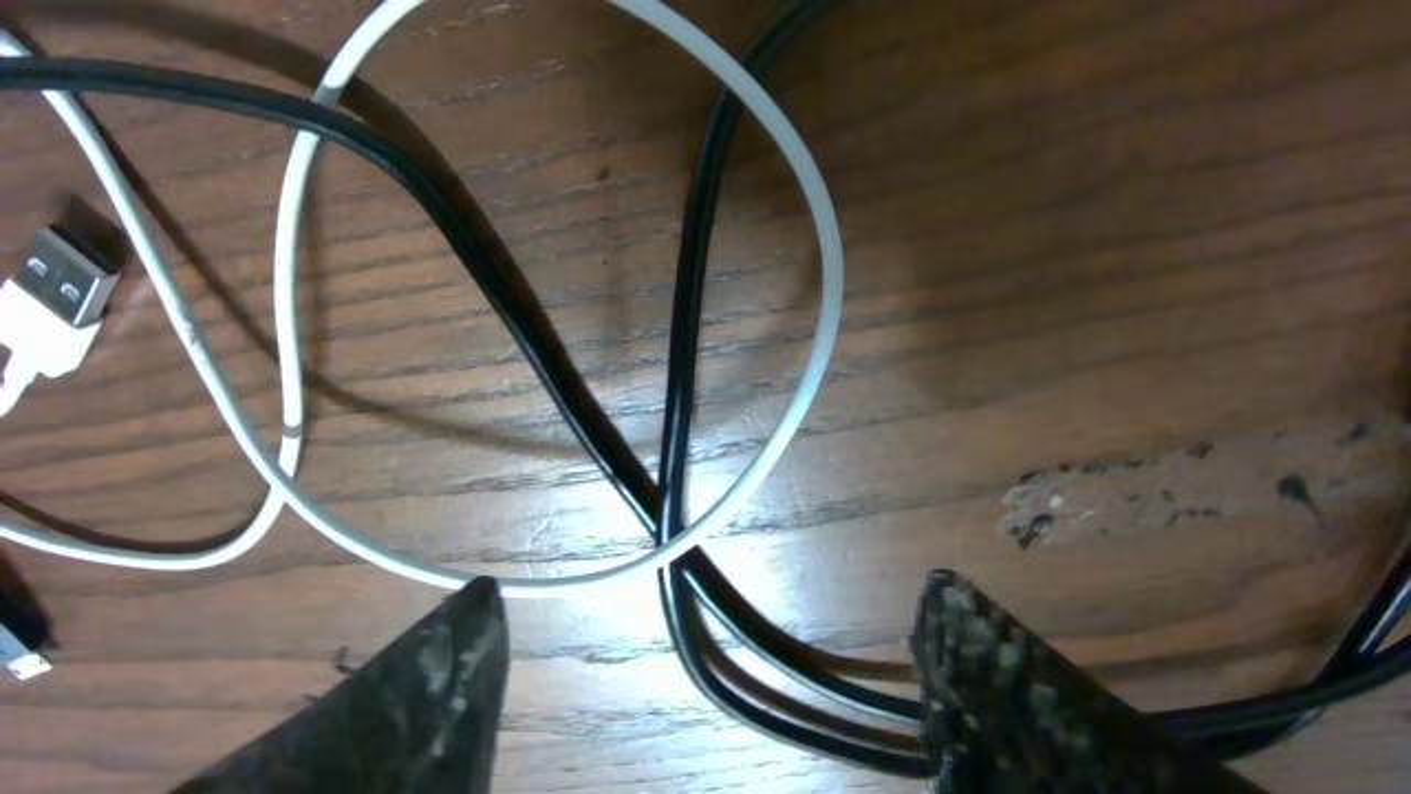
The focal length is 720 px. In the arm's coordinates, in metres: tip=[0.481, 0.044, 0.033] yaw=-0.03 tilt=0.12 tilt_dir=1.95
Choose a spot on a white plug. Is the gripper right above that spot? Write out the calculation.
White plug: at (56, 294)
Where the gripper would land: (709, 519)
Error right in the picture ≈ -0.112 m
Error up in the picture ≈ 0.042 m
Picture right, in the arm's axes = (cos(yaw), sin(yaw)) = (cos(-0.03), sin(-0.03)) = (1.000, -0.030)
Picture up, in the arm's axes = (-sin(yaw), cos(yaw)) = (0.030, 1.000)
Move = error right × picture right + error up × picture up = -0.112 × (1.000, -0.030) + 0.042 × (0.030, 1.000) = (-0.111, 0.045) m
New position = tip + move = (0.481, 0.044) + (-0.111, 0.045) = (0.370, 0.089) m
Length of the move = √((-0.111)² + 0.045²) = 0.120 m
Lined up (within 0.02 m)? 0.120 ≥ 0.02, so no
